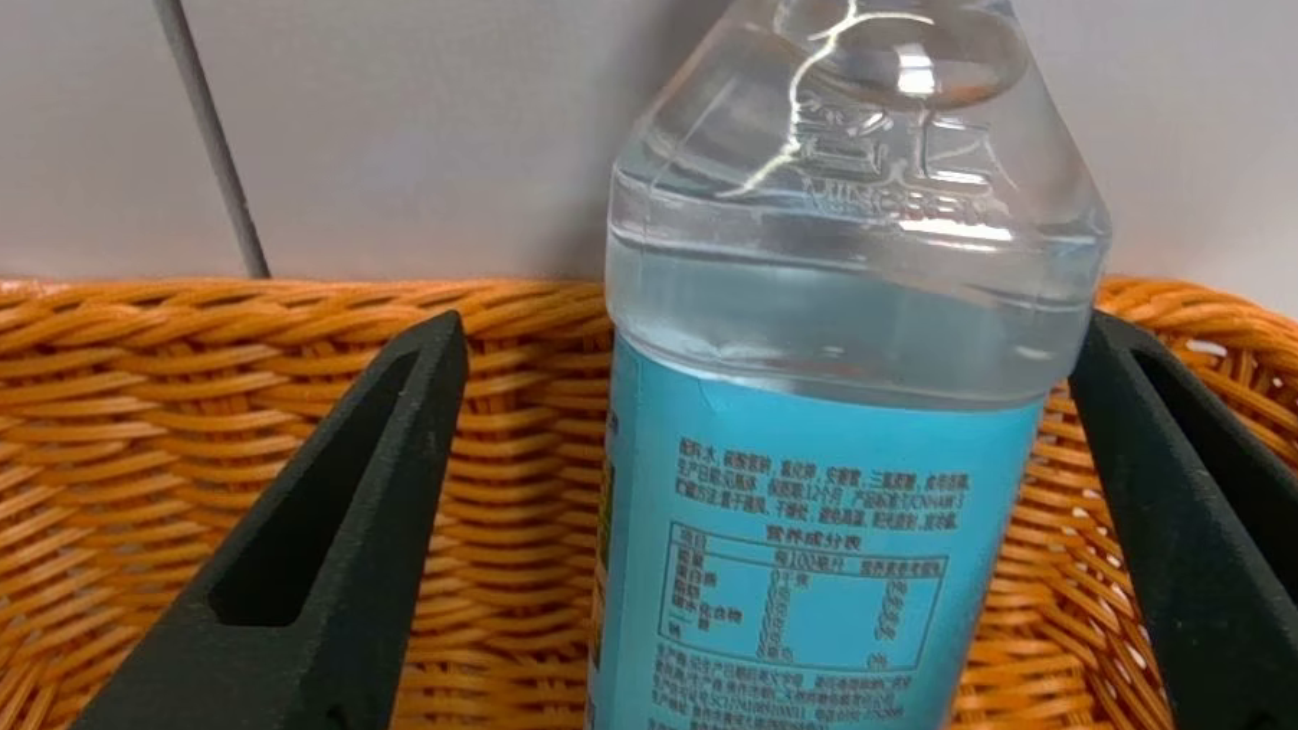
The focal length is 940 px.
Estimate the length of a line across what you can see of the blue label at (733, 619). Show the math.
Actual size ≈ 5.0 cm
Opposite edges: (600, 599), (966, 656)
Size in the image = √((966 − 600)² + (656 − 599)²) = 370 px
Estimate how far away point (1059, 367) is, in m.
0.109
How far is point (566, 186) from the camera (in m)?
0.159
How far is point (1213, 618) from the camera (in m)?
0.083
